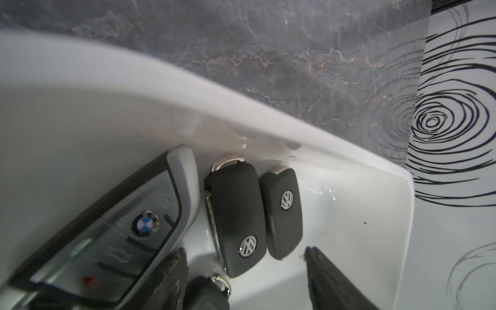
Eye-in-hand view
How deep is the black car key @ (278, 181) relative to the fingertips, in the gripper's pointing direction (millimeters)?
32
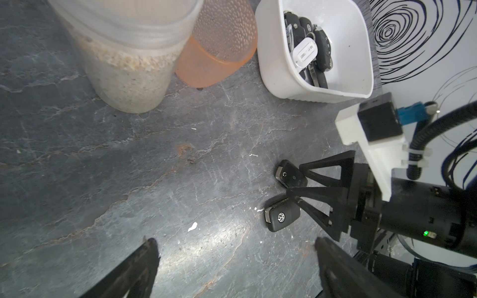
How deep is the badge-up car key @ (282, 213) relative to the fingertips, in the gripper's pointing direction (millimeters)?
111
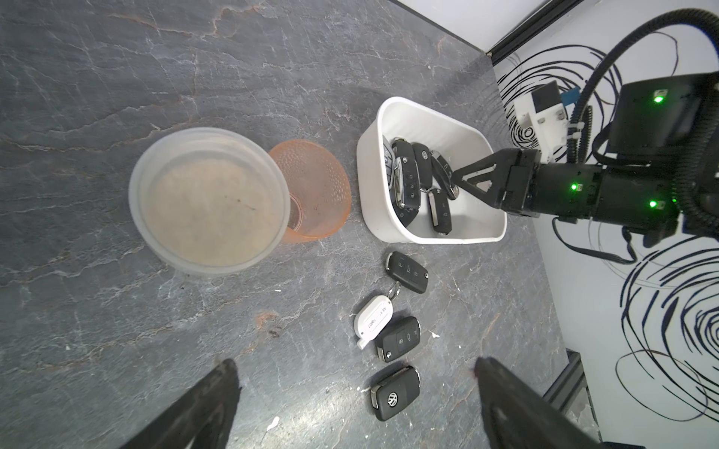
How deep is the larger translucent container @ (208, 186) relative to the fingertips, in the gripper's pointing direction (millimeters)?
47
